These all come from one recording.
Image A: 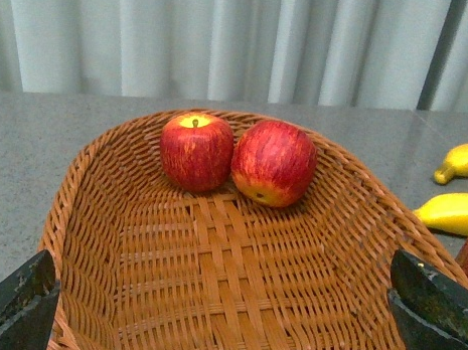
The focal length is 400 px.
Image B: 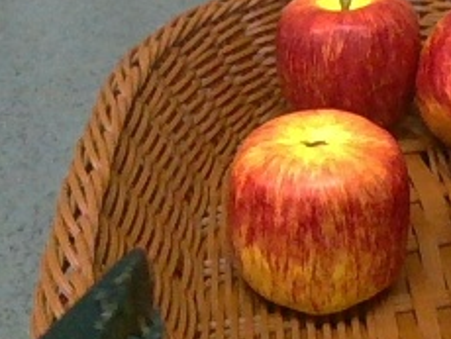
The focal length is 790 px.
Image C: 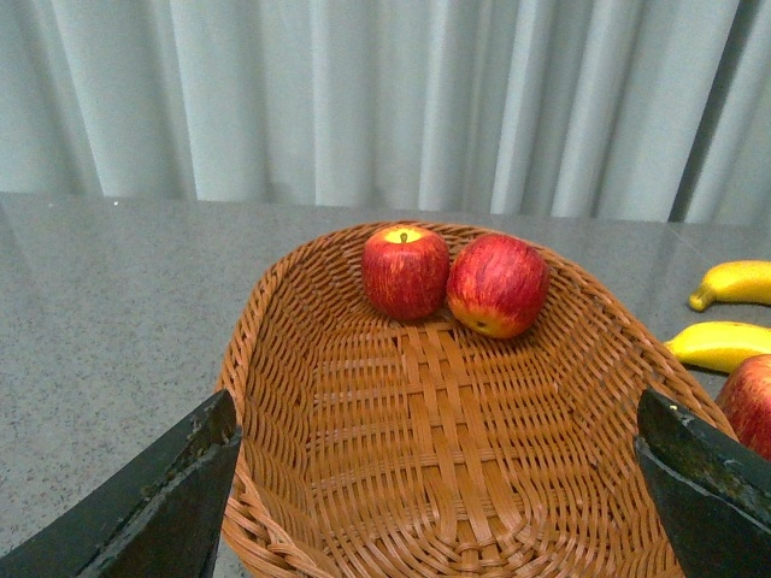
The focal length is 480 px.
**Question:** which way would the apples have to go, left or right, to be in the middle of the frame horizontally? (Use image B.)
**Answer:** left

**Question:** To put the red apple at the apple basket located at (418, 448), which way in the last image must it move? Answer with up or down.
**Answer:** down

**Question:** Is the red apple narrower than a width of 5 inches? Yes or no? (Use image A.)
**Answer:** yes

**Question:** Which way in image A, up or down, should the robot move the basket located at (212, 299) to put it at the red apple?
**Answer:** up

